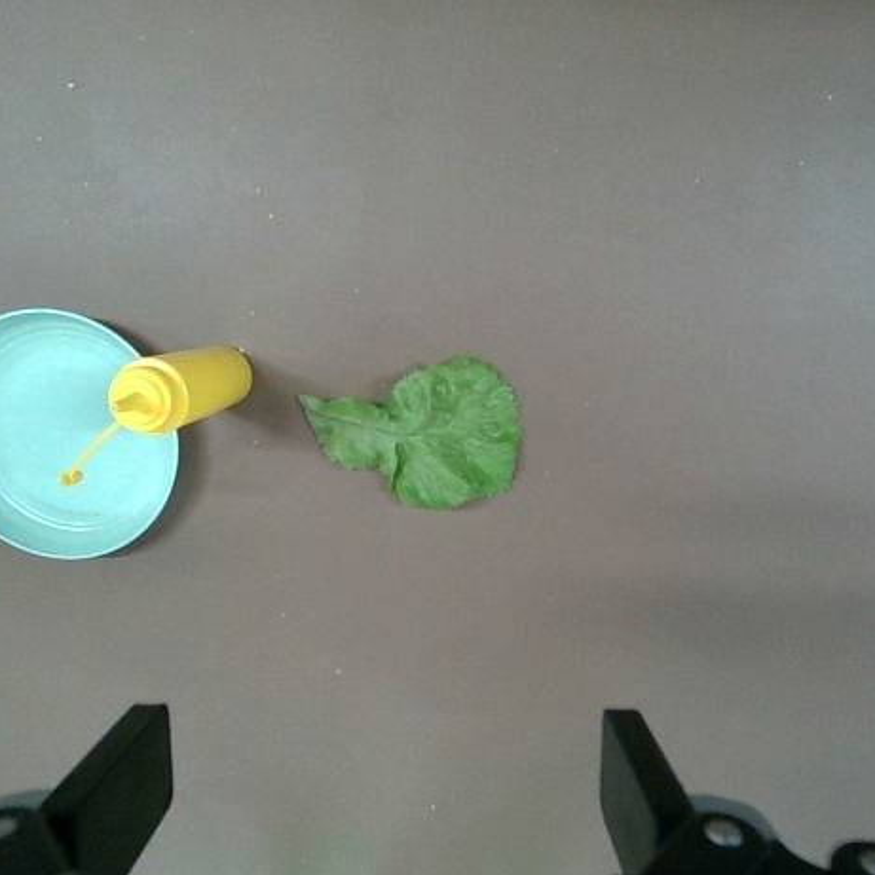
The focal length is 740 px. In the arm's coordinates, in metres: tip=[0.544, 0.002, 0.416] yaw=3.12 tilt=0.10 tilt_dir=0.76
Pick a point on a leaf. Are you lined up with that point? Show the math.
Leaf: at (443, 437)
Going straight down, the gripper lands at: (458, 439)
Gap right in the image ~ -0.012 m
Gap up in the image ~ 0.002 m
Image right, in the arm's axes = (cos(yaw), sin(yaw)) = (cos(3.12), sin(3.12)) = (-1.000, 0.022)
Image up, in the arm's axes = (-sin(yaw), cos(yaw)) = (-0.022, -1.000)
Move = gap right * image right + gap up * image up = -0.012 * (-1.000, 0.022) + 0.002 * (-0.022, -1.000) = (0.012, -0.002) m
Goal = tip + move = (0.544, 0.002) + (0.012, -0.002) = (0.556, 0.000) m
Length of the move = sqrt(0.012**2 + (-0.002)**2) = 0.012 m
Lined up (within 0.02 m)? 0.012 < 0.02, so yes
